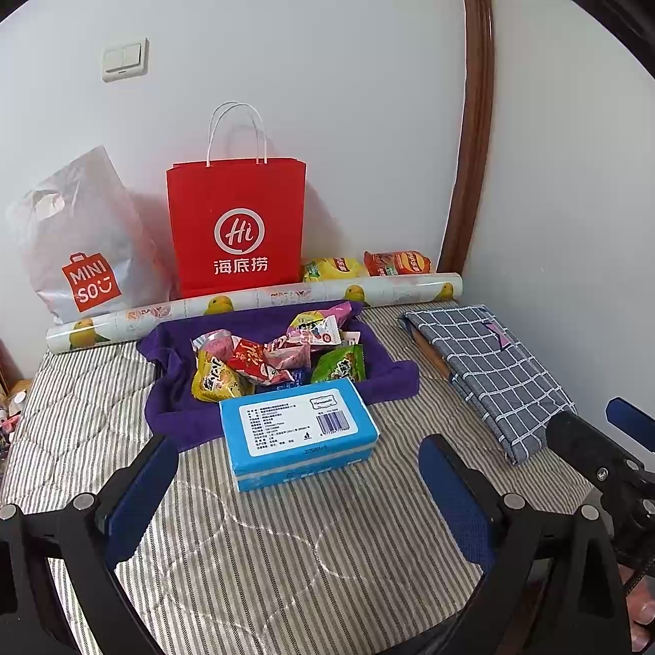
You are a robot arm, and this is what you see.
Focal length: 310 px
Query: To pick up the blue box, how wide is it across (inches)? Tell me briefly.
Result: Around 3.9 in across.
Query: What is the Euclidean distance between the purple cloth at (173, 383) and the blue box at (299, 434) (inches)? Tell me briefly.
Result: About 7.9 in.
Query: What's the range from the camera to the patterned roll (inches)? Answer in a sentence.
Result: It's 20.4 in away.
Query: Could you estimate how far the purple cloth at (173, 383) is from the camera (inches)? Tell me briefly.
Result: Depth: 15.7 in.
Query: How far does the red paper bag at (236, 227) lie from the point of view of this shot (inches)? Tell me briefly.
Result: Close to 19.0 in.
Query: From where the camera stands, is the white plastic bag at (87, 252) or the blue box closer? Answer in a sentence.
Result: The blue box is in front.
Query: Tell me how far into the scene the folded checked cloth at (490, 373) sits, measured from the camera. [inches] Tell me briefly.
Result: Roughly 17.4 in from the viewpoint.
